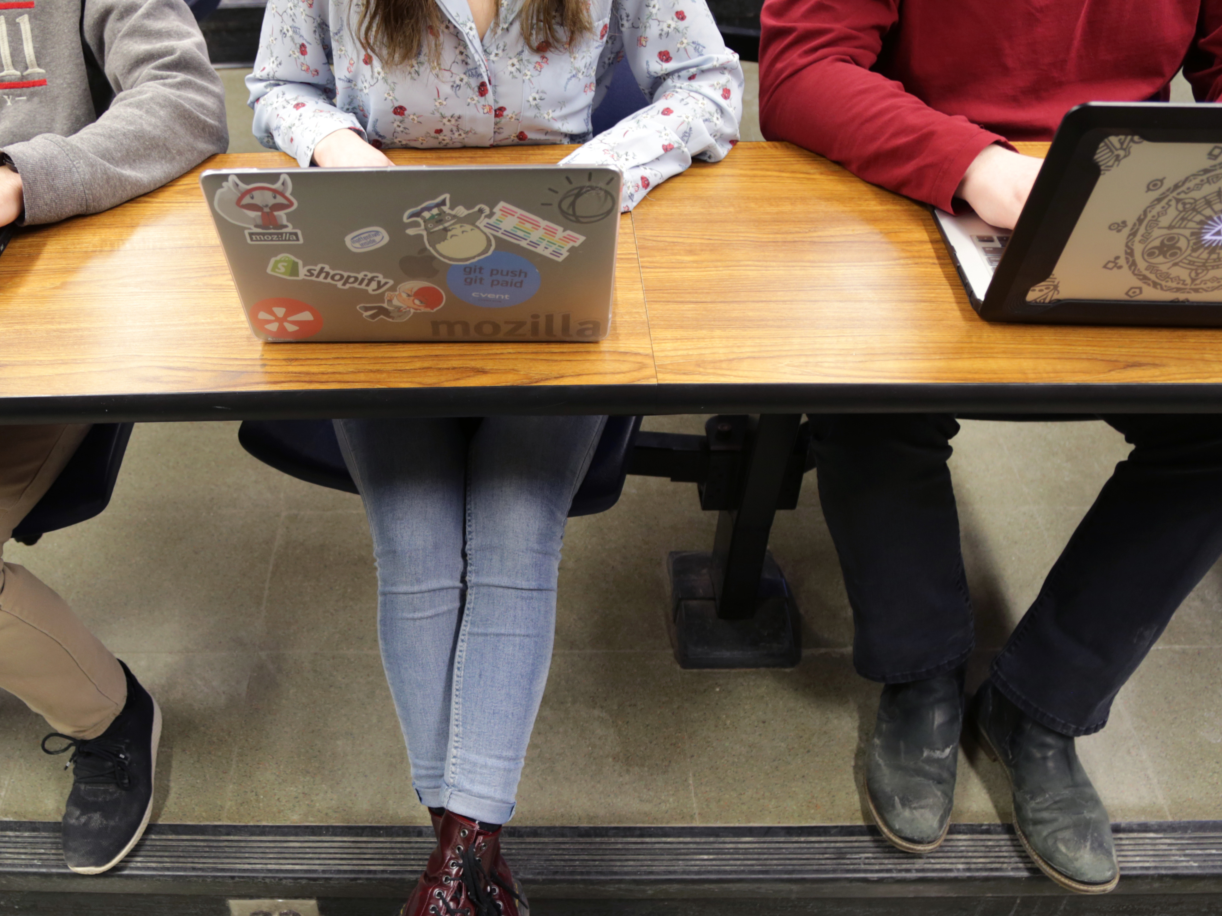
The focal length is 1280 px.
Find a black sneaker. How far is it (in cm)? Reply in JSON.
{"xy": [111, 784], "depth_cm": 141.7}
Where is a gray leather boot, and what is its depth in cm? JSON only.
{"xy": [1048, 796], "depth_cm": 132.5}
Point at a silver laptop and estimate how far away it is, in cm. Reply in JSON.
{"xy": [419, 250], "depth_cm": 93.5}
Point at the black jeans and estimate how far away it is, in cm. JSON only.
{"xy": [1087, 577], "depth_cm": 126.2}
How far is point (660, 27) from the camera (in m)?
1.246
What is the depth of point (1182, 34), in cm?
124.6
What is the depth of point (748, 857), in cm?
136.6
